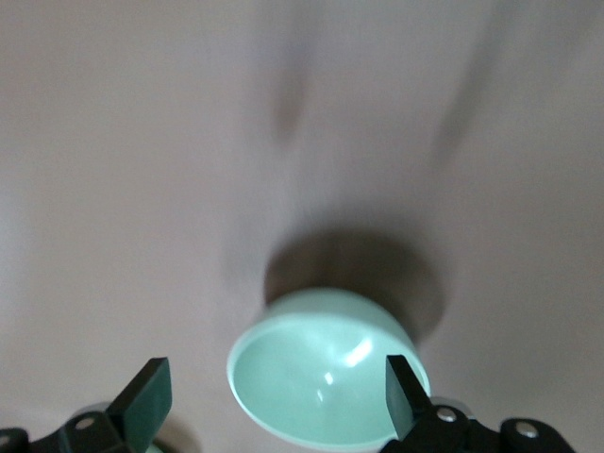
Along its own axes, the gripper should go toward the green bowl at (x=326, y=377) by 0.03 metres right and 0.08 metres down.
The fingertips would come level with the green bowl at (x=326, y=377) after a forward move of 0.12 metres.
